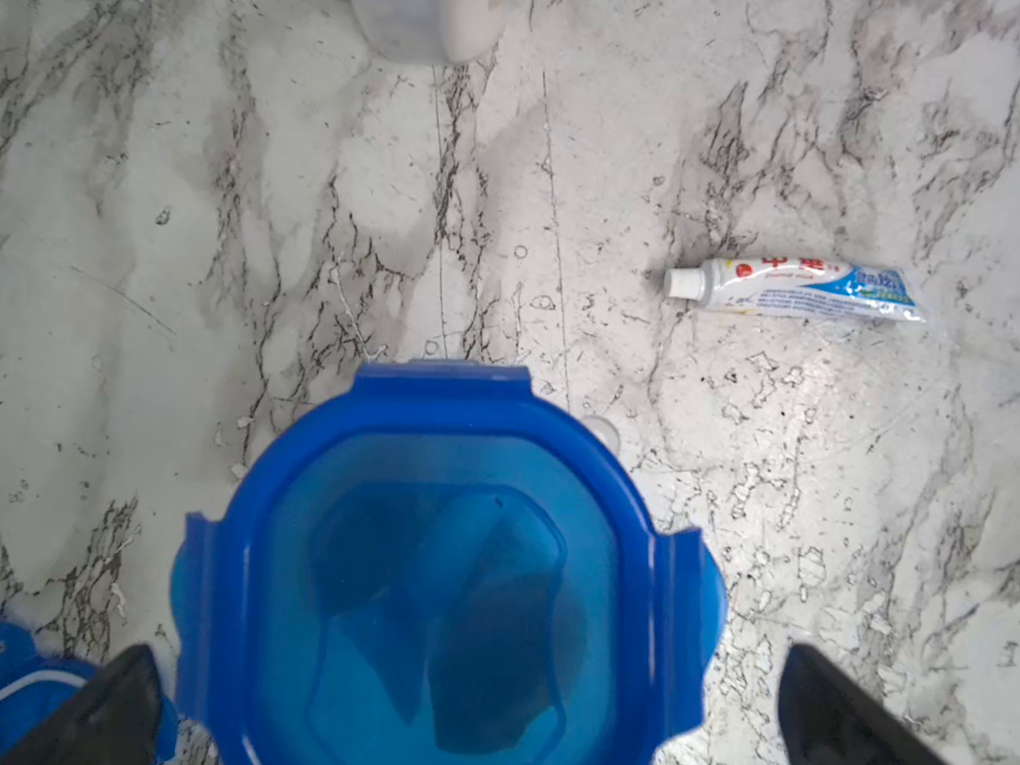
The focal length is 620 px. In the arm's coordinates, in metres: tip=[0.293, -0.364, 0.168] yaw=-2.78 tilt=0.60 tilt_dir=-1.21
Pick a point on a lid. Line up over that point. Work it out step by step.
Lid: pixel (449, 627)
Where the gripper would land: (455, 654)
Error right in the image ≈ -0.001 m
Error up in the image ≈ 0.004 m
Image right, in the arm's axes = (cos(yaw), sin(yaw)) = (cos(-2.78), sin(-2.78)) = (-0.935, -0.354)
Image up, in the arm's axes = (-sin(yaw), cos(yaw)) = (0.354, -0.935)
Move = error right × image right + error up × image up = -0.001 × (-0.935, -0.354) + 0.004 × (0.354, -0.935) = (0.002, -0.003) m
Target = tip + move = (0.293, -0.364) + (0.002, -0.003) = (0.295, -0.367) m
Distance to move = √(0.002² + (-0.003)²) = 0.004 m
Lined up before the move (within 0.02 m)? 0.004 < 0.02, so yes
